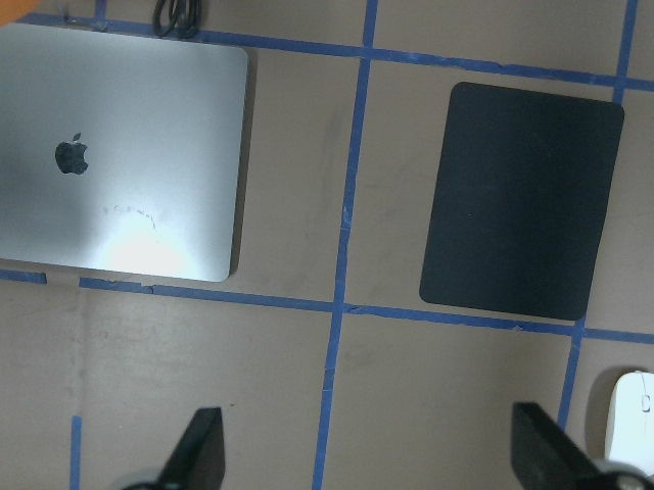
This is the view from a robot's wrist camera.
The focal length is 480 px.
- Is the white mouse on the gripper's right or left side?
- Right.
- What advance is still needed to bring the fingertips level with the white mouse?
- Approx. 0.295 metres.
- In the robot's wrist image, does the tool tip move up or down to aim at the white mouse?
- Down.
